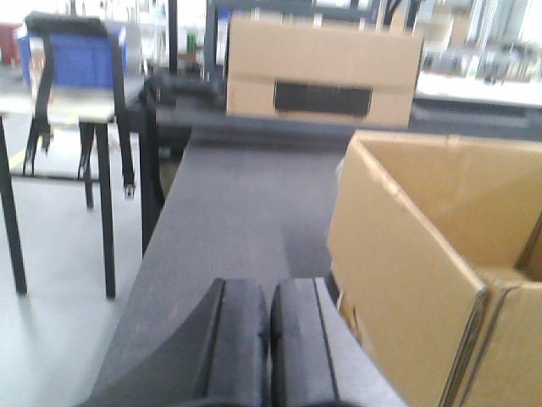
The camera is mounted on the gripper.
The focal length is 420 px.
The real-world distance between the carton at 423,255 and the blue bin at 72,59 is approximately 1491 mm.
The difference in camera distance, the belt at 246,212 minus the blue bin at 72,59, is -724 mm.
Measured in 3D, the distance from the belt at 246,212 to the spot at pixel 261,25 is 474 mm.
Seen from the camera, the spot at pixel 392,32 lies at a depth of 1024 mm.
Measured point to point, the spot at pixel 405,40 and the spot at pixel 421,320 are 903 mm apart.
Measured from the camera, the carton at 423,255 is 329 mm away.
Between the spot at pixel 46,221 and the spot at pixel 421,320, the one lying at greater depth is the spot at pixel 46,221.
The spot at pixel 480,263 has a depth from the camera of 618 mm.
